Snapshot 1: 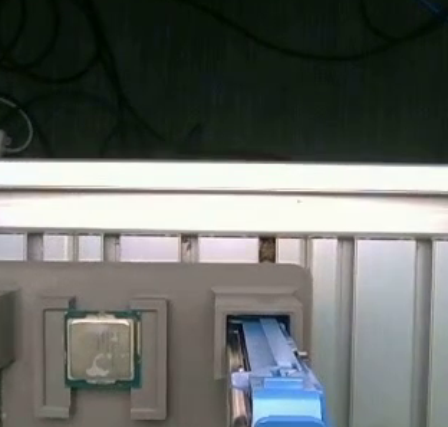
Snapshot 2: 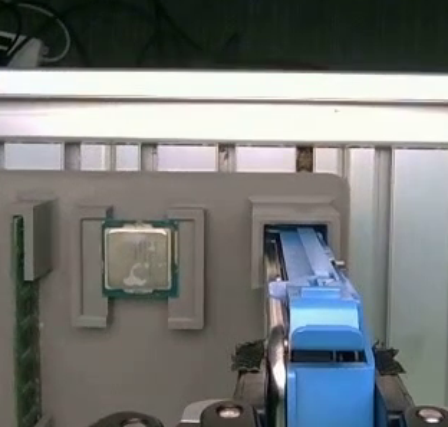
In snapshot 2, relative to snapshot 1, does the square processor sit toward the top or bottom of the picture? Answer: top
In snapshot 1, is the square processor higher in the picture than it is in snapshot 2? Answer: no
